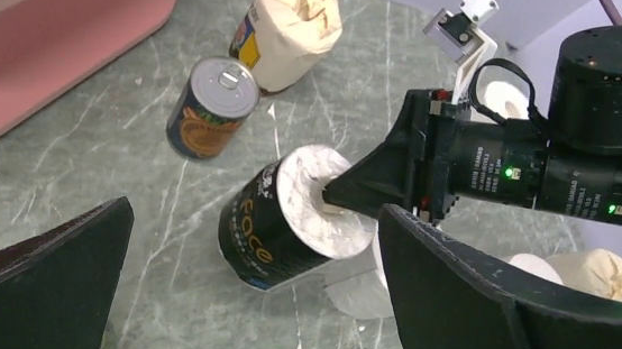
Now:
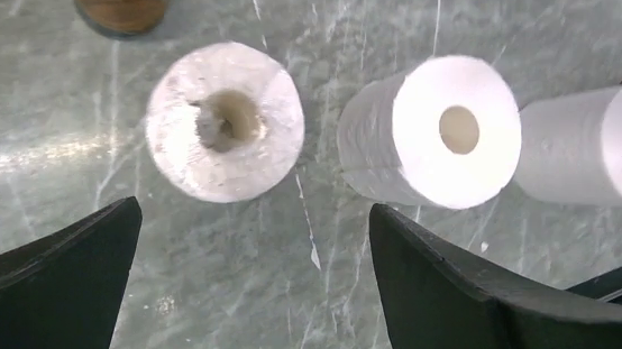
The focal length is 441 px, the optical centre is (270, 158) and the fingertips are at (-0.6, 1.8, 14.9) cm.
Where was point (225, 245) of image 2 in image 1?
[233, 324]
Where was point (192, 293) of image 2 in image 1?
out of view
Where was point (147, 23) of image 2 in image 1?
[214, 152]
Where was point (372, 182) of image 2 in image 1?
[351, 289]
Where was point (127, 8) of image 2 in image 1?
[214, 136]
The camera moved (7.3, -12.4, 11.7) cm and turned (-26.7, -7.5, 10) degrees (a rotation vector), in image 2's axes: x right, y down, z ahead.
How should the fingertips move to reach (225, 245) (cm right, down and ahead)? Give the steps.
Match in image 1: (233, 324)
Lens distortion: small
With the camera's turn undone = (233, 324) rotated by (26.7, 7.5, -10) degrees = (302, 110)
Shift in y = 110 - 245 = -135 px
Pixels from centre = 110 - 158 = -48 px
Depth = (focal length * move down - pixels from centre * move ahead) / shift = (441 * (-12.4) - (-48) * 11.7) / (-135) = (-5468.4 - (-561.6)) / (-135) = -4906.8 / (-135) = 36.3 cm
Right of the camera = (x - centre x) * depth / focal length = (225 - 270) * 36.3 / 441 = -3.7 cm
Down from the camera = (y - centre y) * depth / focal length = (245 - 158) * 36.3 / 441 = 7.2 cm
Offset = (right, down, depth) - fingertips = (-3.7, 7.2, 36.3) - (-0.6, 1.8, 14.9) = (-3.1, 5.4, 21.4) cm
Would the fingertips close on that exact spot? no
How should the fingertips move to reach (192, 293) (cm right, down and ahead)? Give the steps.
Match in image 1: out of view, so can't triangulate
Depth by eye ≈ 36.2 cm
Right of the camera = (x - centre x) * depth / focal length = (192 - 270) * 36.2 / 441 = -6.4 cm
Down from the camera = (y - centre y) * depth / focal length = (293 - 158) * 36.2 / 441 = 11.1 cm
Offset = (right, down, depth) - fingertips = (-6.4, 11.1, 36.2) - (-0.6, 1.8, 14.9) = (-5.8, 9.3, 21.3) cm
Would the fingertips close on that exact spot? no
